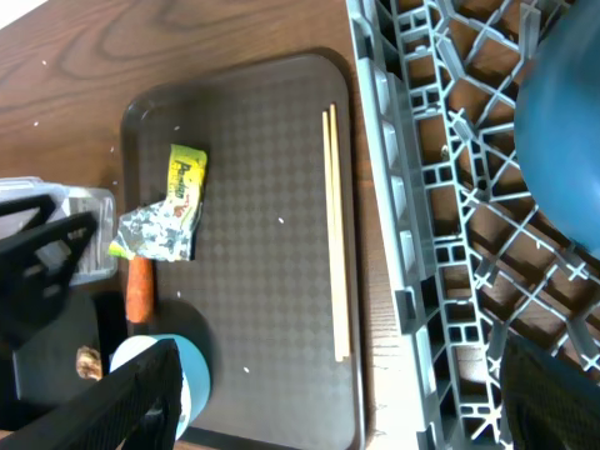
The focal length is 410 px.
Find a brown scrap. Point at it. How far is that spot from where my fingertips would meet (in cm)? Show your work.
Where the fingertips would meet: pixel (343, 372), depth ≈ 9.5 cm
Brown scrap: pixel (88, 363), depth ≈ 51.3 cm
Ahead = object depth - fingertip depth = 51.3 - 9.5 = 41.8 cm
Right of the fingertips ≈ -32.7 cm
Down from the fingertips ≈ 14.4 cm
Distance = √(ahead² + right² + down²) = √(41.8² + (-32.7)² + 14.4²) = 55.0 cm
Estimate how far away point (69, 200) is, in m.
0.46
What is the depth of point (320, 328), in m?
0.40
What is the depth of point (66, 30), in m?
0.55
